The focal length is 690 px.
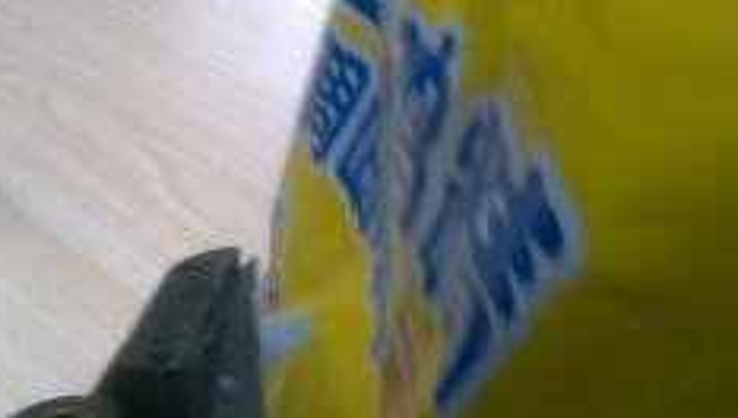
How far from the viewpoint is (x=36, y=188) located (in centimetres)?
26.9

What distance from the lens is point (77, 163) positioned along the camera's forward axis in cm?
28.9

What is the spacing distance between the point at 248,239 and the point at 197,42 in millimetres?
187

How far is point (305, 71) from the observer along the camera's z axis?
419 millimetres

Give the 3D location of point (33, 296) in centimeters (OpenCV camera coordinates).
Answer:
(-11.3, 2.9, 22.2)

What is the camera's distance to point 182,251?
10.23 inches

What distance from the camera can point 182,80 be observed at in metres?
0.371

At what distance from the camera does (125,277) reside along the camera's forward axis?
0.241 m

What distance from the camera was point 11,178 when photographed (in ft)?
0.884

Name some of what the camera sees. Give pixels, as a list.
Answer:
- bag [631,191]

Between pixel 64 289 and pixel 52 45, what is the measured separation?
0.195m

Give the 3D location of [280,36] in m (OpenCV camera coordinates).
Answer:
(-0.058, -0.111, 0.450)

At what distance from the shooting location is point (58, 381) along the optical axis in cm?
19.8
